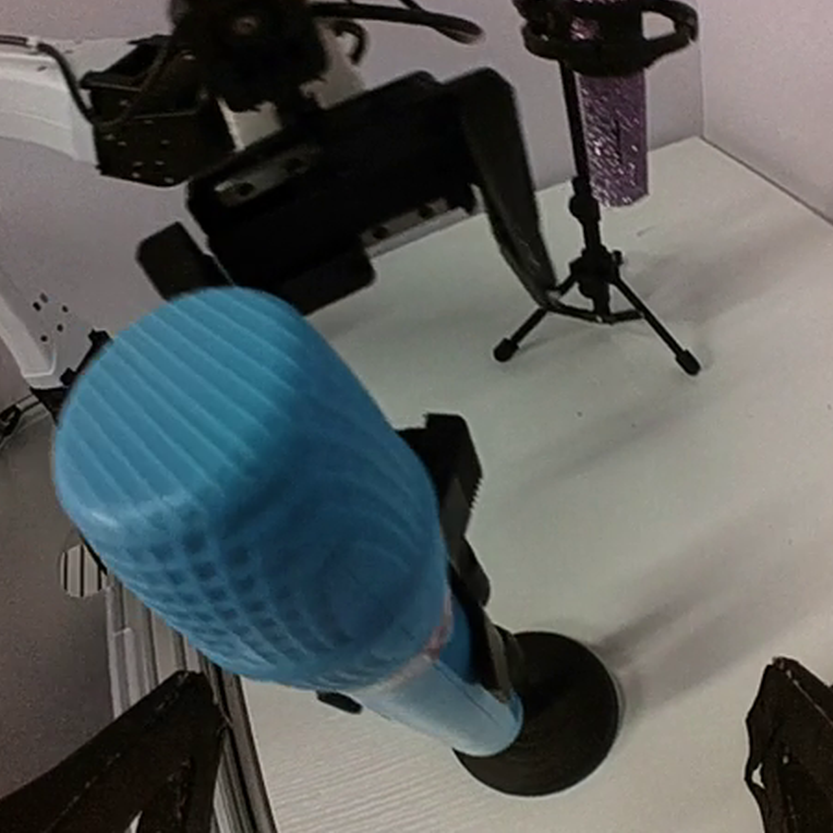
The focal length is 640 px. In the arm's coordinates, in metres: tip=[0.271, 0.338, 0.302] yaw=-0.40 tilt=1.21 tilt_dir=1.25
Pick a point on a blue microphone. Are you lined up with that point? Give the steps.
Blue microphone: pixel (237, 481)
Going straight down, the gripper lands at: (589, 819)
Error right in the image ≈ -0.012 m
Error up in the image ≈ 0.009 m
Image right, in the arm's axes = (cos(yaw), sin(yaw)) = (cos(-0.40), sin(-0.40)) = (0.921, -0.389)
Image up, in the arm's axes = (-sin(yaw), cos(yaw)) = (0.389, 0.921)
Move = error right × image right + error up × image up = -0.012 × (0.921, -0.389) + 0.009 × (0.389, 0.921) = (-0.008, 0.013) m
Target = tip + move = (0.271, 0.338) + (-0.008, 0.013) = (0.263, 0.351) m
Length of the move = √((-0.008)² + 0.013²) = 0.015 m
Lined up (within 0.02 m)? 0.015 < 0.02, so yes
